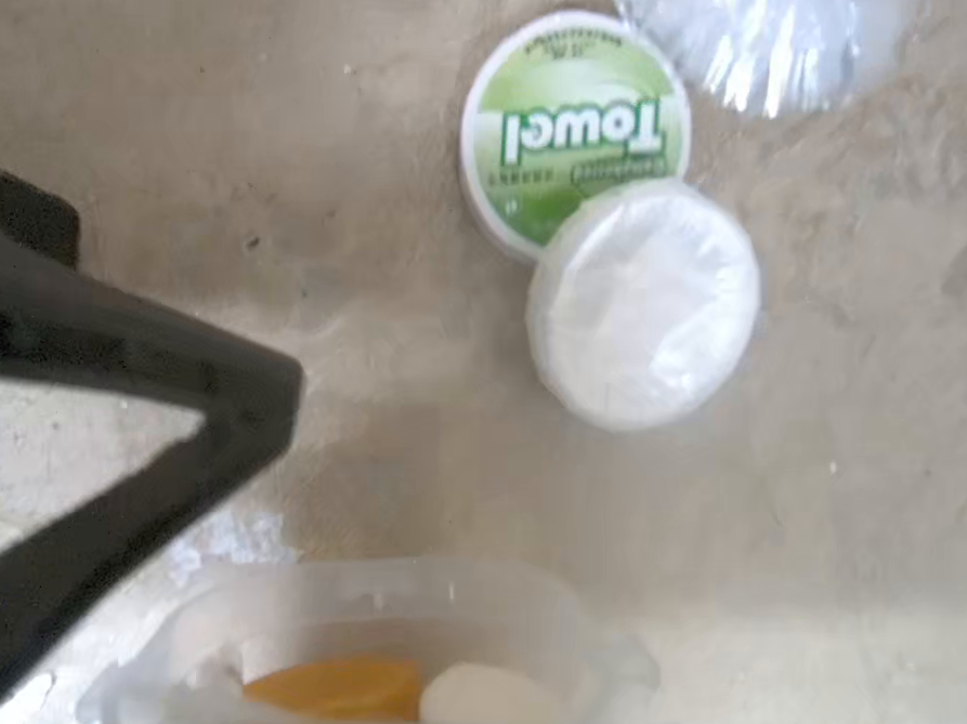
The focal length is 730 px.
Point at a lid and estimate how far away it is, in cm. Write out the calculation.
Location: (573, 114)
Opposite edges: (463, 178), (669, 64)
Apparent size = √((669 − 463)² + (178 − 64)²) = 235 px
Actual size ≈ 4.6 cm
Depth = focal length × actual size ÷ apparent size = 730 × 4.6 ÷ 235 = 14.3 cm
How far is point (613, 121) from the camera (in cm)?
14.7
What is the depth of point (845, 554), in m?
0.163
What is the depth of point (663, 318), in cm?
14.6
